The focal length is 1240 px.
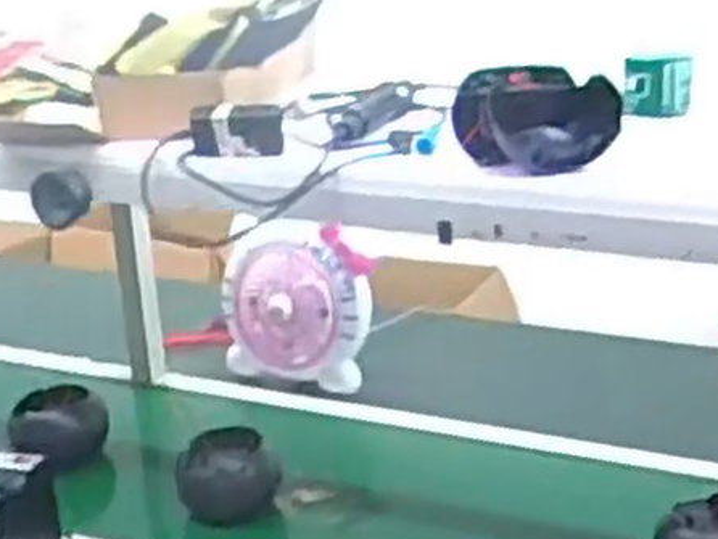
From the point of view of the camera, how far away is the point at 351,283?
5.967 ft

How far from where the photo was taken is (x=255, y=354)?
1.898 metres

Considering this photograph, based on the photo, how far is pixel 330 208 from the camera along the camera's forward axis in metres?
1.182

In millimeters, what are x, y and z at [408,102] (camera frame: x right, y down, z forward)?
(57, -194, 1427)

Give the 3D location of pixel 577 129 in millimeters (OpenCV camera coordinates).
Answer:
(209, -134, 1173)

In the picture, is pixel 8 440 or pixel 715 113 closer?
pixel 715 113

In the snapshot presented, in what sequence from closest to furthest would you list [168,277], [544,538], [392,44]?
[392,44], [544,538], [168,277]

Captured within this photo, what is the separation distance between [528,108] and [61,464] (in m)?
0.901

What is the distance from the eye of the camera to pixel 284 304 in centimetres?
184.7

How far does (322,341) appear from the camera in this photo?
72.64 inches

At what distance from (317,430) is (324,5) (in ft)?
2.202

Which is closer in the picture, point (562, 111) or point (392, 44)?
point (562, 111)

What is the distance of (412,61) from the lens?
1623 millimetres

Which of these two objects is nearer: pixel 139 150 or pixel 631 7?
pixel 139 150

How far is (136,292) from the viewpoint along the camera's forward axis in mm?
1898

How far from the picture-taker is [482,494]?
1.869m

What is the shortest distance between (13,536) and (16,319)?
4.255 feet

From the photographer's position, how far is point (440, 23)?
161.1cm

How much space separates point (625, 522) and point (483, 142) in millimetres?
774

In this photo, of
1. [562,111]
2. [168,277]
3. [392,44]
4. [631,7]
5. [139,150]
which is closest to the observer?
[562,111]

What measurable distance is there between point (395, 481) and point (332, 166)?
824 mm

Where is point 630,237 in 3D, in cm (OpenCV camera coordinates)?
(24.0, -2.8, 108.2)

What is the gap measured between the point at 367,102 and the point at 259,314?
21.65 inches
